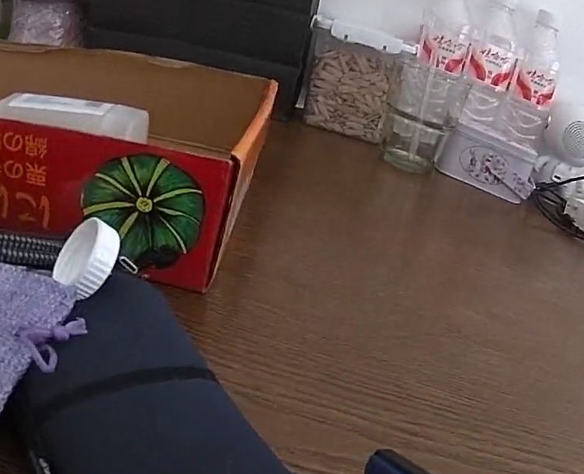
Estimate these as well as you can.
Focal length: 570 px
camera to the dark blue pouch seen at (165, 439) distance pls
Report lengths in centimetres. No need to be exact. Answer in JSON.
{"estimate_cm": 15}
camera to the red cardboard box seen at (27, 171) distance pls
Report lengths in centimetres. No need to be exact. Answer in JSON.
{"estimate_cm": 25}
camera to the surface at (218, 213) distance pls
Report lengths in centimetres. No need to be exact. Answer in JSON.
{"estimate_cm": 26}
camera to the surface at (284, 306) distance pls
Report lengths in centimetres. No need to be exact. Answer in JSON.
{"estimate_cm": 29}
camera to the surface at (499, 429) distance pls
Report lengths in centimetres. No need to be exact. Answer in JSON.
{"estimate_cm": 25}
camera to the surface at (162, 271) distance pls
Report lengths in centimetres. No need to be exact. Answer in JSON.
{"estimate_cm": 27}
